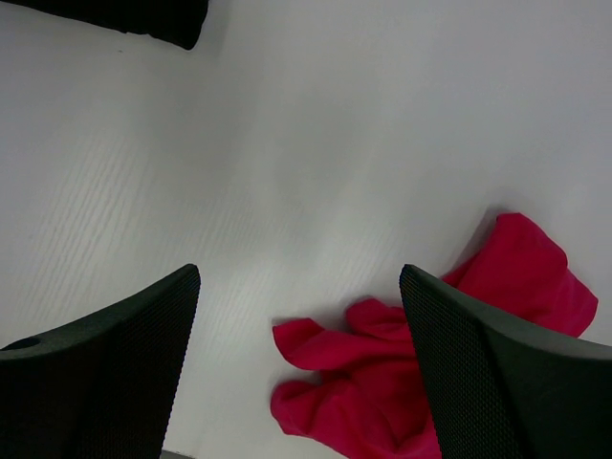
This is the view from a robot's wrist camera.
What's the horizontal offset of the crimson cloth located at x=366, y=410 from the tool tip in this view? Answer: Right 0.049 metres
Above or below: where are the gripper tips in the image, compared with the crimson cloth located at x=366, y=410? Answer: Above
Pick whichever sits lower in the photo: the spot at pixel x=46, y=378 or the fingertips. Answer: The spot at pixel x=46, y=378
